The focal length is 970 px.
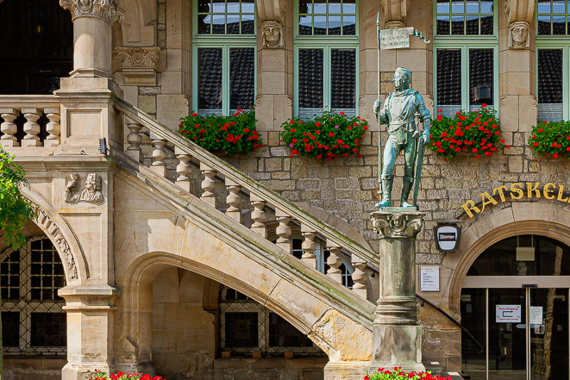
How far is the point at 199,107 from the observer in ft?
50.8

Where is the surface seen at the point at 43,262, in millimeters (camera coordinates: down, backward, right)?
(1083, -15601, -3684)

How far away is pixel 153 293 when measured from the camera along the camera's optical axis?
14.9m

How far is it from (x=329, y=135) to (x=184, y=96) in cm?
244

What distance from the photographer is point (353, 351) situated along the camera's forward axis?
11929mm

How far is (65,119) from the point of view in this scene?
1272 cm

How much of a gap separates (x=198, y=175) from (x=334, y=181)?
2.17m

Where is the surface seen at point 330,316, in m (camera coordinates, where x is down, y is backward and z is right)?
(1.52, -11.94, 0.57)

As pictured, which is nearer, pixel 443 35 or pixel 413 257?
pixel 413 257

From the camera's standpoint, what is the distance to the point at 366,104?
14972mm

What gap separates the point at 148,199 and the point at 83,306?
1.55 metres

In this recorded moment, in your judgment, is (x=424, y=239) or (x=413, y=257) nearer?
(x=413, y=257)

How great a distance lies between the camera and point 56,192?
1274cm

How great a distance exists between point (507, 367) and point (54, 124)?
291 inches

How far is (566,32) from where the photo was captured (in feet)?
48.5

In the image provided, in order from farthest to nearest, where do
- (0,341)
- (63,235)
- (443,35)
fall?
1. (443,35)
2. (63,235)
3. (0,341)

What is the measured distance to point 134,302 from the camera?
13.1 metres

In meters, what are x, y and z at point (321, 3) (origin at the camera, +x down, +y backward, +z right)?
(-2.97, -15.31, 0.57)

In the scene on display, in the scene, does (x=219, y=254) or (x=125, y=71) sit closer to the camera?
(x=219, y=254)

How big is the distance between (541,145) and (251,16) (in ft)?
16.5

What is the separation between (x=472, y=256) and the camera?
46.8 feet

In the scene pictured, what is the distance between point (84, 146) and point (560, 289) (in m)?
7.25

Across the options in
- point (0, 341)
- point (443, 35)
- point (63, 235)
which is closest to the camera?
point (0, 341)
